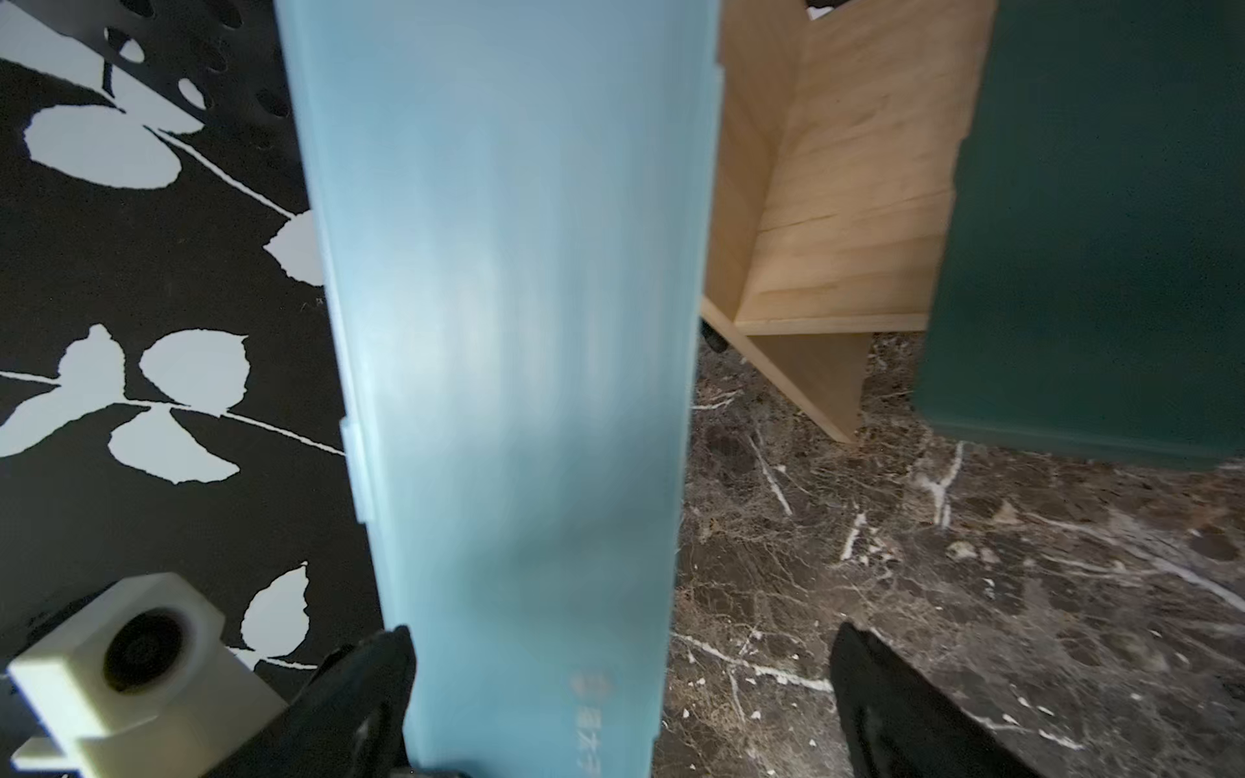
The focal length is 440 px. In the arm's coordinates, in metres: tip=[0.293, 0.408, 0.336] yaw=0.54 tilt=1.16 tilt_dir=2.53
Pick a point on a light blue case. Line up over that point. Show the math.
Light blue case: pixel (508, 133)
Going straight down, the gripper lands at: (665, 651)
Gap right in the picture: about 0.033 m (measured in the arm's xy plane; from this camera angle, the point appears left of the landing spot)
Gap up in the picture: about 0.064 m
Picture right, in the arm's axes = (cos(yaw), sin(yaw)) = (cos(0.54), sin(0.54)) = (0.858, 0.514)
Picture up, in the arm's axes = (-sin(yaw), cos(yaw)) = (-0.514, 0.858)
Move = gap right * picture right + gap up * picture up = 0.033 * (0.858, 0.514) + 0.064 * (-0.514, 0.858) = (-0.005, 0.072) m
Goal = tip + move = (0.293, 0.408) + (-0.005, 0.072) = (0.288, 0.480) m
Distance to move = sqrt((-0.005)^2 + 0.072^2) = 0.072 m
Lined up before the move (within 0.02 m)? 0.072 >= 0.02, so no
